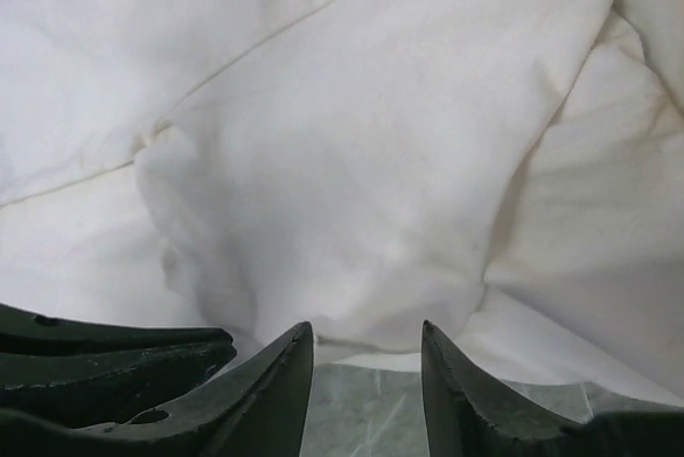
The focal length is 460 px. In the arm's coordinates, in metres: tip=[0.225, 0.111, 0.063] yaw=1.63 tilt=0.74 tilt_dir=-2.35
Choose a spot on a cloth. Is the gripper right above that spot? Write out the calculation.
Cloth: pixel (480, 167)
Spot straight below the gripper: (438, 283)
Offset right in the picture ≈ 0.014 m
Offset up in the picture ≈ 0.048 m
Picture right, in the arm's axes = (cos(yaw), sin(yaw)) = (cos(1.63), sin(1.63)) = (-0.059, 0.998)
Picture up, in the arm's axes = (-sin(yaw), cos(yaw)) = (-0.998, -0.059)
Move = offset right × picture right + offset up × picture up = 0.014 × (-0.059, 0.998) + 0.048 × (-0.998, -0.059) = (-0.049, 0.011) m
New position = tip + move = (0.225, 0.111) + (-0.049, 0.011) = (0.176, 0.122) m
Length of the move = √((-0.049)² + 0.011²) = 0.050 m
Lined up (within 0.02 m)? 0.050 ≥ 0.02, so no
